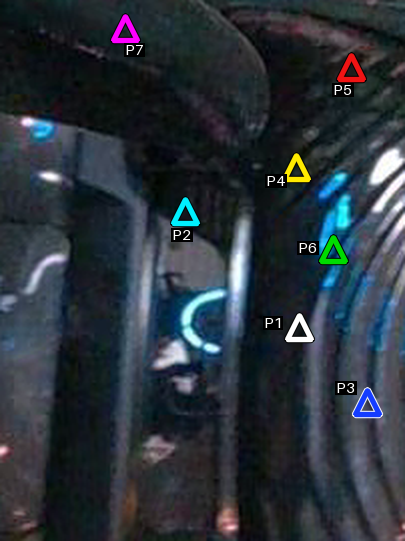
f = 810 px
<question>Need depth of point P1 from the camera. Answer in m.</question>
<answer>0.440 metres.</answer>
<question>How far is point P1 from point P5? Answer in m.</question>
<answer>0.158 metres.</answer>
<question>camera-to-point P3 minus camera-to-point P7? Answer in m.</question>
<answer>0.358 metres.</answer>
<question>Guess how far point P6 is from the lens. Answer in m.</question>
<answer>0.446 metres.</answer>
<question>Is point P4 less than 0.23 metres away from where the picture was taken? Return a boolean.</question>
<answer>False</answer>
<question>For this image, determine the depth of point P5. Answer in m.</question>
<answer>0.472 metres.</answer>
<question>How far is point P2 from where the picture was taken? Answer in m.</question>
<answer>0.477 metres.</answer>
